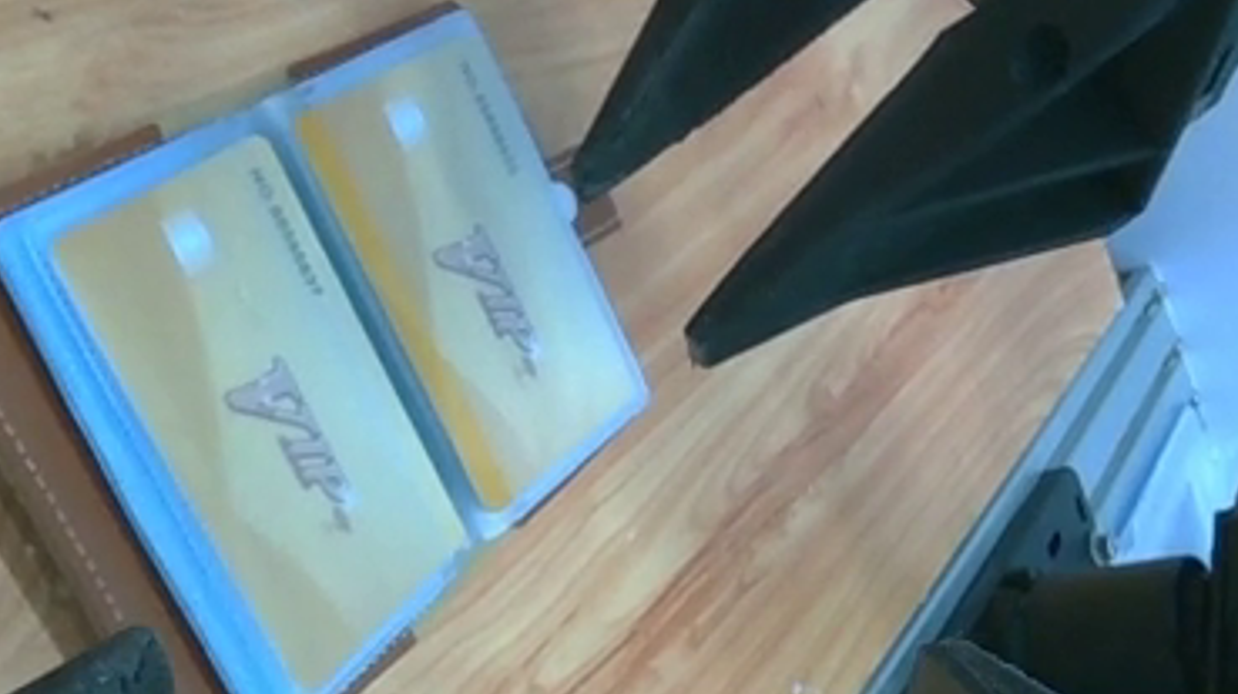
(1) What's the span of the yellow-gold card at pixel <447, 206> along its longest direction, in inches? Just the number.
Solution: 3.6
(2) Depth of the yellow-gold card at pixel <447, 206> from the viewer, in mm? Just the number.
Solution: 287
